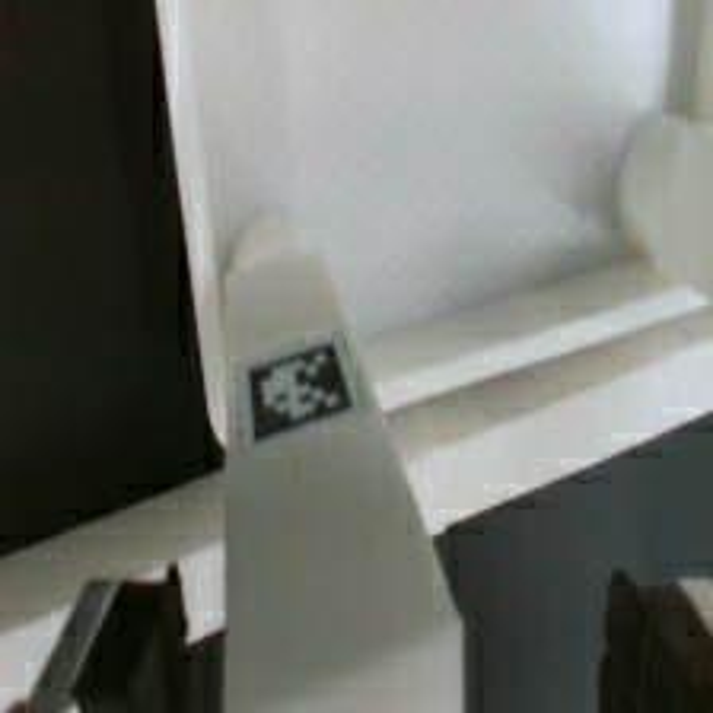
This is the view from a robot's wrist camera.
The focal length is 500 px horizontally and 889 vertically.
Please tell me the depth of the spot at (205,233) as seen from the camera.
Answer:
16.2 cm.
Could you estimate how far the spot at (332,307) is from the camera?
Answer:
13.7 cm.
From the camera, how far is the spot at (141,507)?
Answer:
19.8 cm.
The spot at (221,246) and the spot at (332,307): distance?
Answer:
6.4 cm.
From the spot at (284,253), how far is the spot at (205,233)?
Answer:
2.7 cm.
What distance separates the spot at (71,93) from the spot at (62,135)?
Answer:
0.9 cm.
